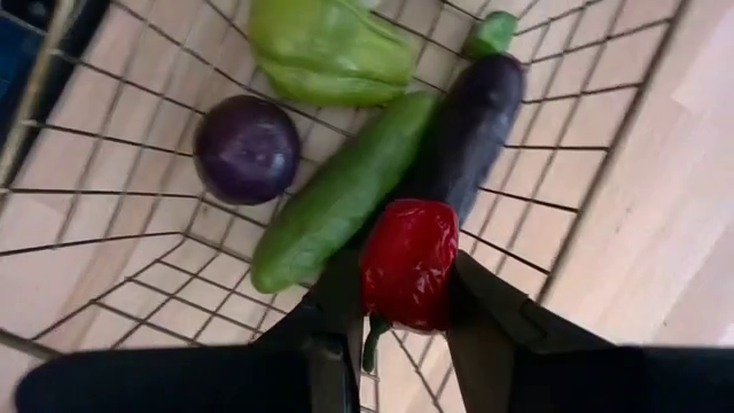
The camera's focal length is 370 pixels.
Depth estimate for the spot at pixel (x=715, y=152), please. [inches] Write numbers in words.
Eleven inches.
What's the distance to the spot at pixel (x=622, y=93) from the camera position? [inches] Write numbers in words.
Eleven inches.
Work out how far the long eggplant at (x=471, y=126) is from the camera's viewpoint. [inches] Write numbers in words.
Eight inches.
